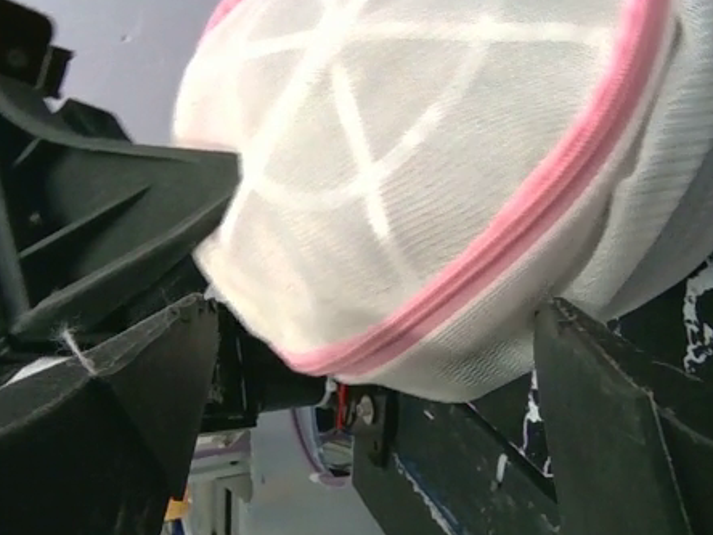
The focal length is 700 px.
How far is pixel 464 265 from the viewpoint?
151 millimetres

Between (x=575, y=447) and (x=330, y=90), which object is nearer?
(x=575, y=447)

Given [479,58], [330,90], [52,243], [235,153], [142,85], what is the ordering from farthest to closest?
1. [142,85]
2. [52,243]
3. [235,153]
4. [330,90]
5. [479,58]

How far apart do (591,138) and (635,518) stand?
7.8 cm

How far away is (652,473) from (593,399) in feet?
0.080

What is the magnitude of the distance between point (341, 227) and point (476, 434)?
21.5 cm

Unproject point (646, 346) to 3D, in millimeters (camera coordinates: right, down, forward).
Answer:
(101, 27, 236)

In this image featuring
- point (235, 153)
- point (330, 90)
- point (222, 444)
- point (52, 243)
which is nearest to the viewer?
point (330, 90)

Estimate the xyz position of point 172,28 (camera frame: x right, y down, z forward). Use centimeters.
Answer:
(-18.1, -23.7, 68.9)

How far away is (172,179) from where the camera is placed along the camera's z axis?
21.0 centimetres

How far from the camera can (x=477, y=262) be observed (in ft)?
0.491

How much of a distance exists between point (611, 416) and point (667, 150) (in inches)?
2.73

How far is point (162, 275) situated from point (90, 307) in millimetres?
23

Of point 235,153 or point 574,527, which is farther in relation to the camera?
point 235,153

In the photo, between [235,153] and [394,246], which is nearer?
[394,246]

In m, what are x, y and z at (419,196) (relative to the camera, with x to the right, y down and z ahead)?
(0.015, -0.016, 0.157)

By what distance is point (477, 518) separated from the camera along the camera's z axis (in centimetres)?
35.3

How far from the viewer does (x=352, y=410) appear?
0.494 metres

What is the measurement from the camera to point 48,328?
0.713 feet

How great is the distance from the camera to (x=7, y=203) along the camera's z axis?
0.760 ft

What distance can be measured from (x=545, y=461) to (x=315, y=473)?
319mm

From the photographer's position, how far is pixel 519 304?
0.507ft

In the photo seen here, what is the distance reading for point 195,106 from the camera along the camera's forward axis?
224 millimetres
